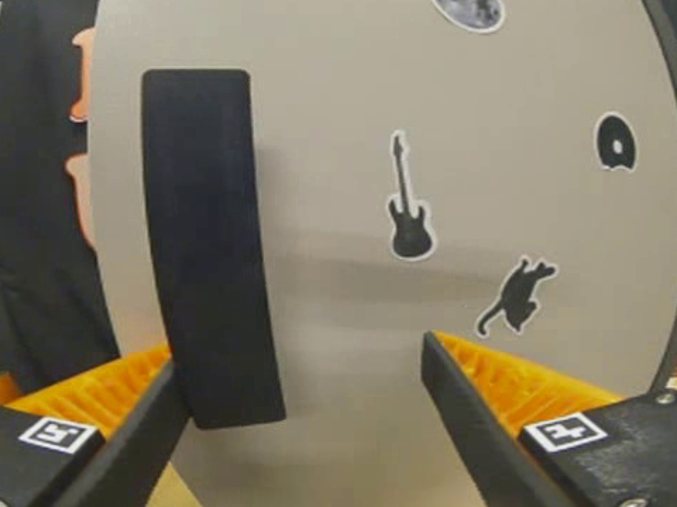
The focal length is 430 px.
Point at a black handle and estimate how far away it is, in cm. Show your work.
Pixel: (208, 245)
Edges: (151, 253), (262, 241)
Size in pixels = √((262 - 151)² + (253 - 241)²) = 112 px
Real size ≈ 3.3 cm
Distance = focal length × real size / size in pixels = 430 × 3.3 / 112 = 12.7 cm
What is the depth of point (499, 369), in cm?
11.2
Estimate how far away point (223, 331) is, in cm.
12.0
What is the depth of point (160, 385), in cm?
10.7
